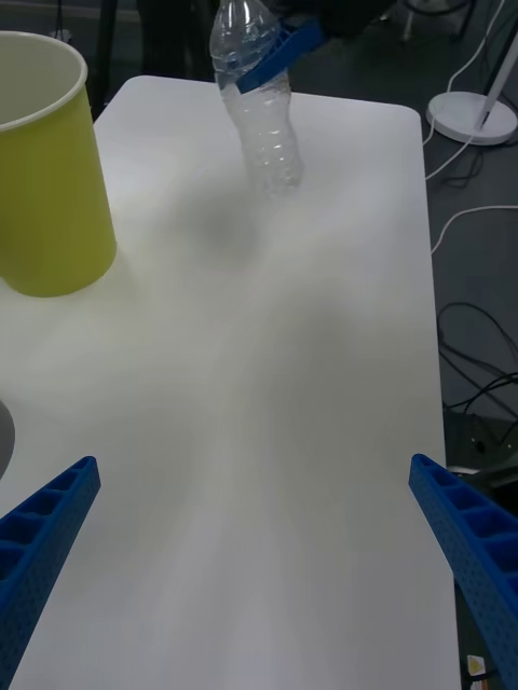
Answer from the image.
Point (241, 190) or the plastic bottle: which one is nearer the camera?
=> the plastic bottle
depth of the green bin
=> 44.0 cm
